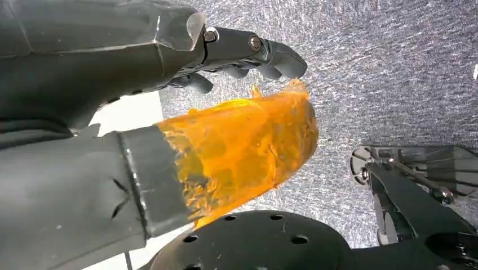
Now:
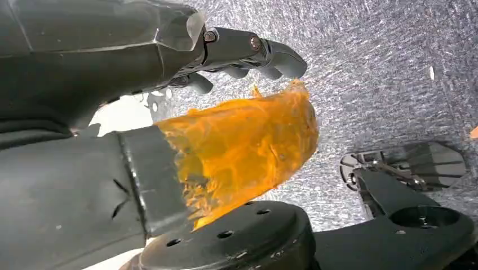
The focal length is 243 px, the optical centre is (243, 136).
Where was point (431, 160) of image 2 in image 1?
[452, 166]
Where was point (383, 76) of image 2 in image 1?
[417, 68]
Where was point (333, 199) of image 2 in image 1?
[337, 189]
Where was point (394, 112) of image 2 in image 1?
[421, 109]
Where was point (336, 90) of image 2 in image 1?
[361, 77]
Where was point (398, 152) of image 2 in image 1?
[417, 152]
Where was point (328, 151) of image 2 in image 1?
[341, 140]
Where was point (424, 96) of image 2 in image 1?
[460, 96]
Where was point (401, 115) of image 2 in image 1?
[429, 114]
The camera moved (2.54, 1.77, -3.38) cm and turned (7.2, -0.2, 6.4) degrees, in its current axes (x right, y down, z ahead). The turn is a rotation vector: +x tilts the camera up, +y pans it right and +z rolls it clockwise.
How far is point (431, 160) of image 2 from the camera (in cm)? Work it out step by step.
Match in image 1: (452, 166)
Lens distortion: small
Without the rotation = (452, 166) rotated by (-7.2, 0.2, -6.4) degrees = (461, 173)
Parallax in x = 461 - 431 = 30 px
Pixels from centre = 461 - 243 = 218 px
Depth = (focal length * move right - pixels from centre * move ahead) / parallax = (243 * 2.54 - 218 * (-3.38)) / 30 = (617.22 - (-736.84)) / 30 = 1354.06 / 30 = 45.1 cm
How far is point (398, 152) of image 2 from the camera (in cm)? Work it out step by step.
Match in image 1: (417, 152)
Lens distortion: small
Without the rotation = (417, 152) rotated by (-7.2, 0.2, -6.4) degrees = (423, 163)
Parallax in x = 423 - 398 = 25 px
Pixels from centre = 423 - 243 = 180 px
Depth = (focal length * move right - pixels from centre * move ahead) / parallax = (243 * 2.54 - 180 * (-3.38)) / 25 = (617.22 - (-608.4)) / 25 = 1225.62 / 25 = 49.0 cm
